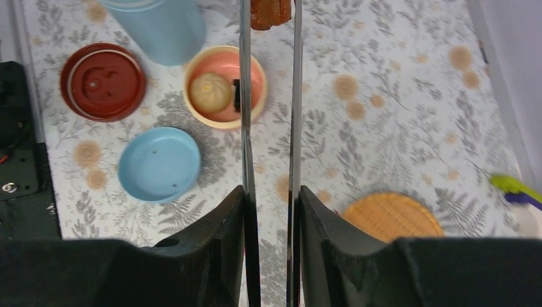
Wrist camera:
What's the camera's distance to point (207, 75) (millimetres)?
391 millimetres.
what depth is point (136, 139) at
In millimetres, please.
392 millimetres.
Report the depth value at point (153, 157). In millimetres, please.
405 millimetres.
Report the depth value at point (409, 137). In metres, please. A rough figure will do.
0.43 metres.
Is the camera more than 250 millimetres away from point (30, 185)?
Yep.
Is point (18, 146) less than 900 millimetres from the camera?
Yep.
